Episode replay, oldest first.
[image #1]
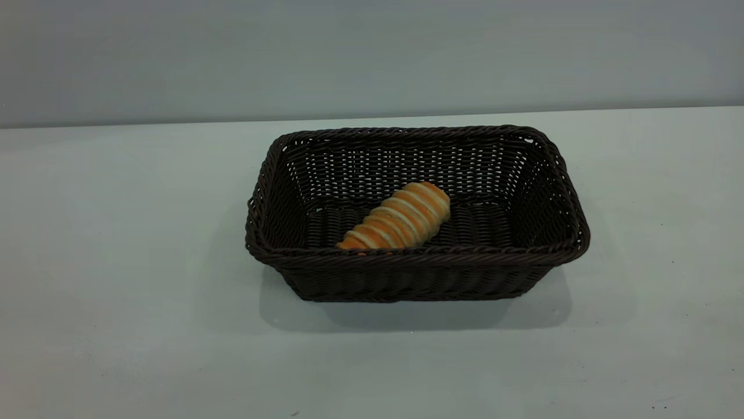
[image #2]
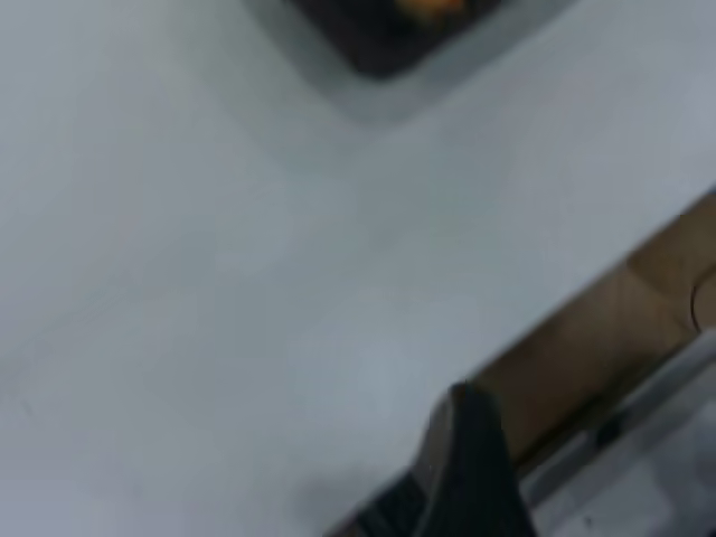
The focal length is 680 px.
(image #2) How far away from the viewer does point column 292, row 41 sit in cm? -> 55.4
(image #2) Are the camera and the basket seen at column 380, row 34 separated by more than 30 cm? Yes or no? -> yes
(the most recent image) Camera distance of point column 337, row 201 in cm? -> 52.3
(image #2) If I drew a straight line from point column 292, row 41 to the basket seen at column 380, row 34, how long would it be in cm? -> 7.7
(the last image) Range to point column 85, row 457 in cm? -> 47.4
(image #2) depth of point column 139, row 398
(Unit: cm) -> 48.4
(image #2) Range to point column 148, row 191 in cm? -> 52.1
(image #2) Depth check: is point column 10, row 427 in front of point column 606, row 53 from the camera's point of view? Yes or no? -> yes
